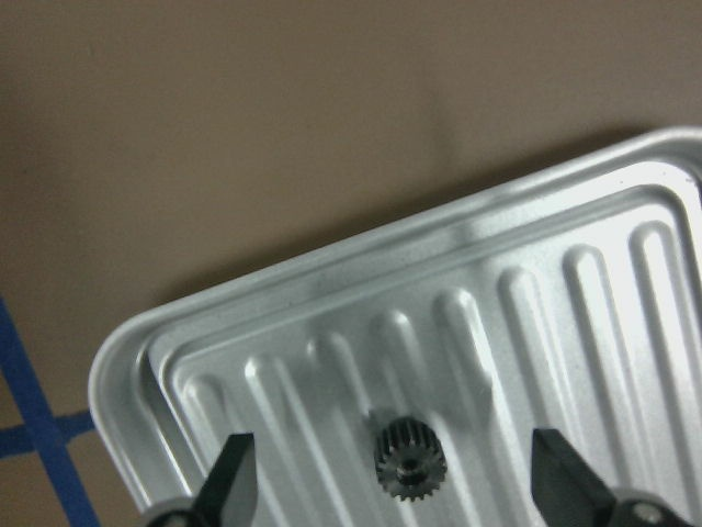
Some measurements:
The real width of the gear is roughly 2.0cm.
